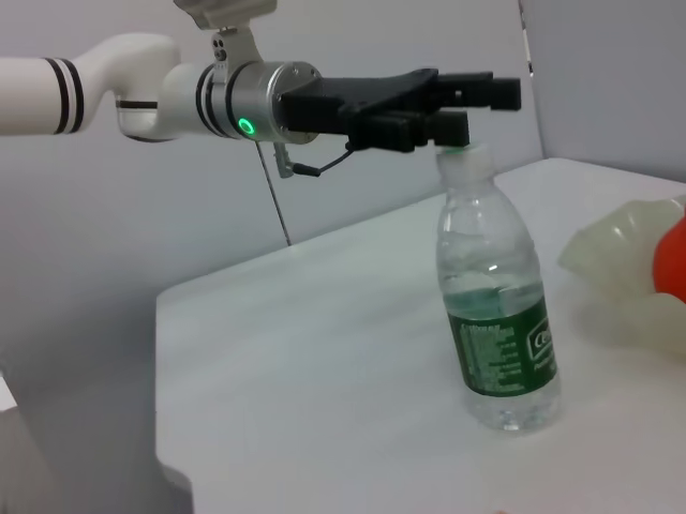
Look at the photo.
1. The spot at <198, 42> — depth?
0.789 m
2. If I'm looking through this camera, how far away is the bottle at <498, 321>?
0.372 m
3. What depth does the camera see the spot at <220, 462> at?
0.457 m
